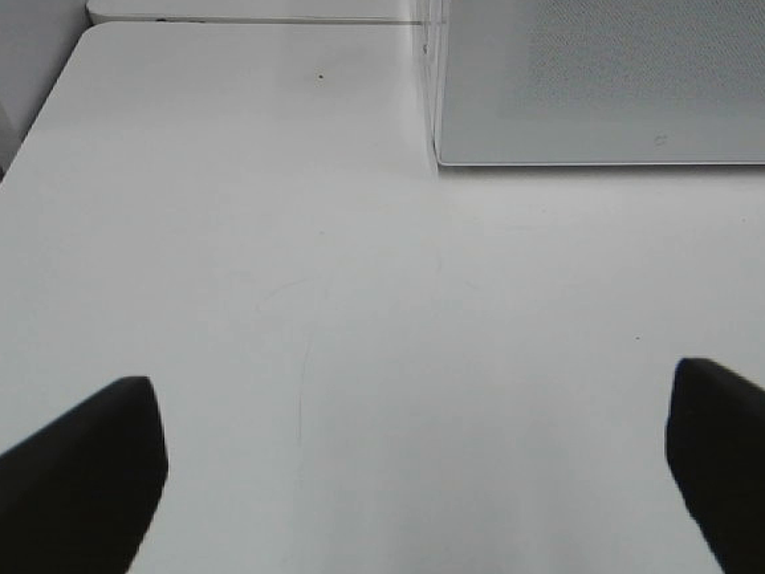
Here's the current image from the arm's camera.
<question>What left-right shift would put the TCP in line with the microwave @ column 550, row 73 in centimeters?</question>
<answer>right by 10.1 cm</answer>
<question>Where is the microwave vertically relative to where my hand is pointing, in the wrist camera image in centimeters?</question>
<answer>up by 3.7 cm</answer>
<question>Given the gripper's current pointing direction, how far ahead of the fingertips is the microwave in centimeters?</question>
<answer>38.6 cm</answer>
